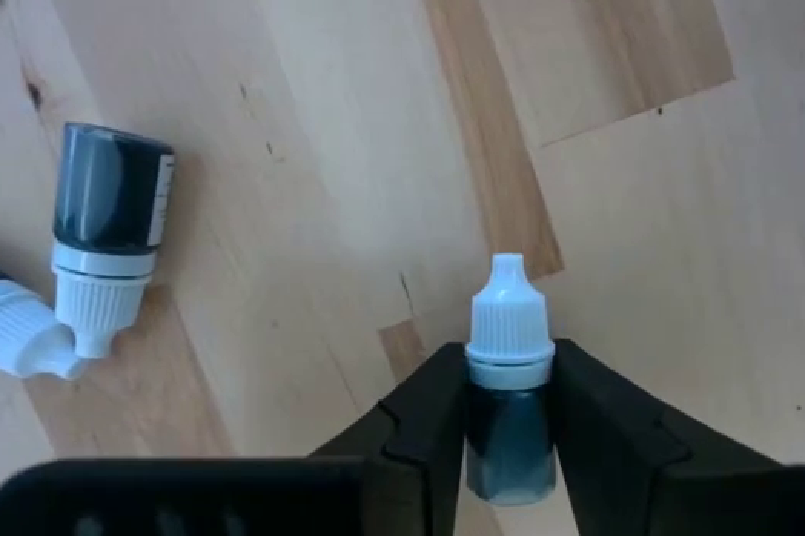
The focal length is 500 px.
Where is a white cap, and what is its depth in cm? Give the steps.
Location: (20, 340)
Opposite edges: (27, 289), (27, 377)
Size in the image = 377 − 289 = 88 px
Physical size ≈ 1.8 cm
Depth = focal length × physical size ÷ size in the image = 500 × 1.8 ÷ 88 = 10.2 cm
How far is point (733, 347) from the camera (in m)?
0.097
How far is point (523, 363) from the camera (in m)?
0.087
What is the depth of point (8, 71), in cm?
10.5
